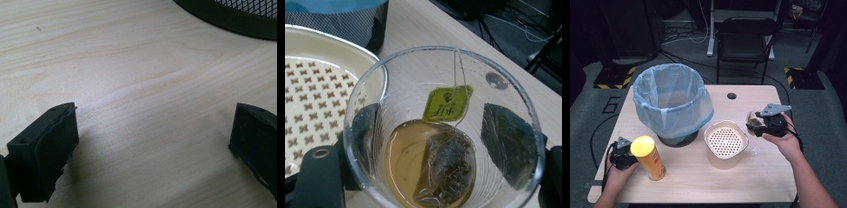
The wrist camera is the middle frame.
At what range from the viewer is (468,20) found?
69.00 inches

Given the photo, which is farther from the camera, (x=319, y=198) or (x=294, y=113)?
(x=294, y=113)

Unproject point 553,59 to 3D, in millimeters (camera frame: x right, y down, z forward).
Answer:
(615, -211, 912)

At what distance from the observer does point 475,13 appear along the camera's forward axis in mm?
1699

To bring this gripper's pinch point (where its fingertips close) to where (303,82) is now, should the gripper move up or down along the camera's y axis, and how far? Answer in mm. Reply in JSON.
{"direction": "up", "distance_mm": 27}

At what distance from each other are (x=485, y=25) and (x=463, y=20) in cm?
21.2

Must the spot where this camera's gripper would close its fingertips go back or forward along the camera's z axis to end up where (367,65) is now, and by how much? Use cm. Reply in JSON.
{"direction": "forward", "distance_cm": 6.0}

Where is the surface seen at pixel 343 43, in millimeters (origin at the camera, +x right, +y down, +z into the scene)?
(-76, -58, 174)

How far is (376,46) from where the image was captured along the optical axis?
34.2 centimetres

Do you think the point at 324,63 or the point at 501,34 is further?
the point at 501,34

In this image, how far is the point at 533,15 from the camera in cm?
203.6

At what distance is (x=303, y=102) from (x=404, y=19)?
0.355 m

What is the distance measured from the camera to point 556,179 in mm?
63

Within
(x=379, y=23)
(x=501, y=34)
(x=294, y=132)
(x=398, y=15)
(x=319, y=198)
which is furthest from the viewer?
(x=501, y=34)

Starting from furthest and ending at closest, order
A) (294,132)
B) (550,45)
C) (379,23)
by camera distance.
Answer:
1. (550,45)
2. (379,23)
3. (294,132)

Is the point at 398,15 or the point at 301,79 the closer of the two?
the point at 301,79

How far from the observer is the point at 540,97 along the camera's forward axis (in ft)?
1.252

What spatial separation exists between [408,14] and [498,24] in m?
1.700

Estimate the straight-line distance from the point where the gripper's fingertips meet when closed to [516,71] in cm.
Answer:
36.9

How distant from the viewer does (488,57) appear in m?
0.425

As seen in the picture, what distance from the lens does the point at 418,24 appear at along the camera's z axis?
0.444m

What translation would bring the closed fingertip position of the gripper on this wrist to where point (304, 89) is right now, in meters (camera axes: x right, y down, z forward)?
(-0.111, -0.019, 0.052)

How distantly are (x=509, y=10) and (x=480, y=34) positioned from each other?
69.5cm

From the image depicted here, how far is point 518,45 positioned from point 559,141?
1633 millimetres

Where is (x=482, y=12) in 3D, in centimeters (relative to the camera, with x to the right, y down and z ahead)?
(55.4, -85.8, 178.2)

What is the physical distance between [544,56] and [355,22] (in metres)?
0.953

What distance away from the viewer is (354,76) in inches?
7.24
